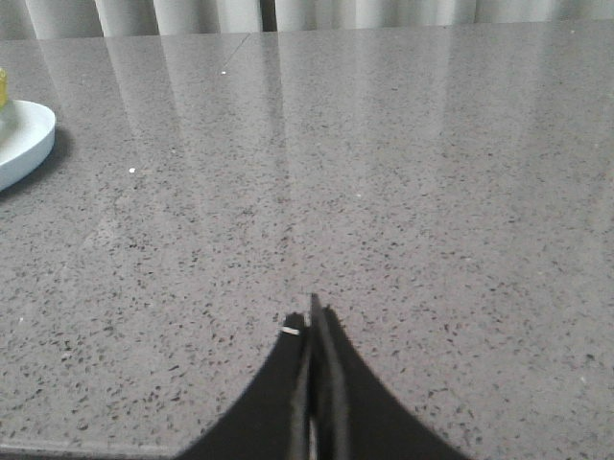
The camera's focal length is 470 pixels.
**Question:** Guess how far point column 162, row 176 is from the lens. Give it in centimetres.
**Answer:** 31.5 cm from the camera.

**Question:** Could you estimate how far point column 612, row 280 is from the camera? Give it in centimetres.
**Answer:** Its depth is about 20.9 cm.

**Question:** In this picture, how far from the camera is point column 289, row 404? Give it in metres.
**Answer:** It's about 0.075 m away.

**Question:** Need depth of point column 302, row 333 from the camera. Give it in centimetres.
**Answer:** I'd estimate 9.9 cm.

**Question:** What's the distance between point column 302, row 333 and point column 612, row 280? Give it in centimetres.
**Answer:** roughly 17.4 cm

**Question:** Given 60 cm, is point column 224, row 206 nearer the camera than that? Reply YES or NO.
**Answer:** YES

